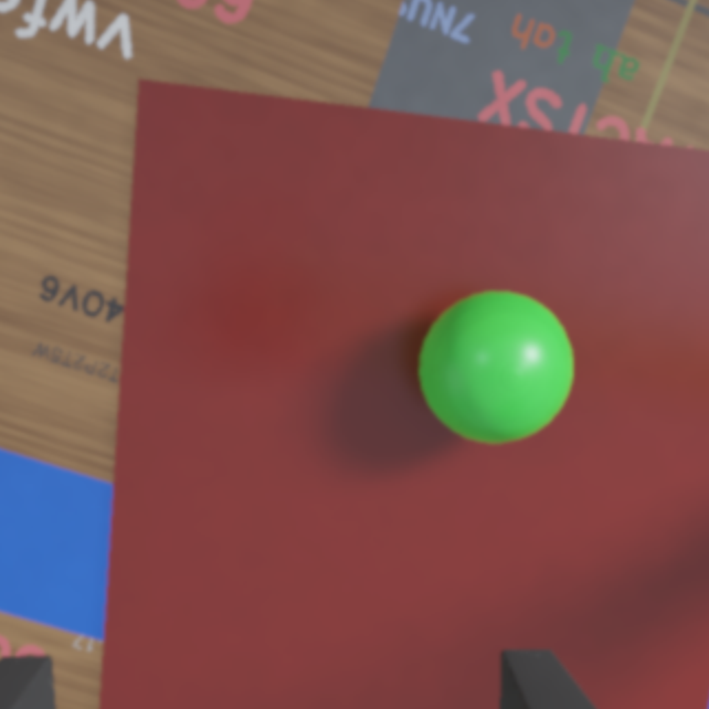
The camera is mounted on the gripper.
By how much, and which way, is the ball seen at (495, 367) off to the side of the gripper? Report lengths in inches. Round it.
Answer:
3 in to the right to line up with the ball seen at (495, 367).
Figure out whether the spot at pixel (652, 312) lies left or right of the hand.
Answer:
That's right.
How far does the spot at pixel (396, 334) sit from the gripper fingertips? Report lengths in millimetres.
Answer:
It's 326 mm.
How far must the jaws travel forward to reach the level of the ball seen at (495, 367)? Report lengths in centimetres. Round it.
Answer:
Around 26 cm forward.
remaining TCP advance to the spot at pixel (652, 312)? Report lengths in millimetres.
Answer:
Still 332 mm.
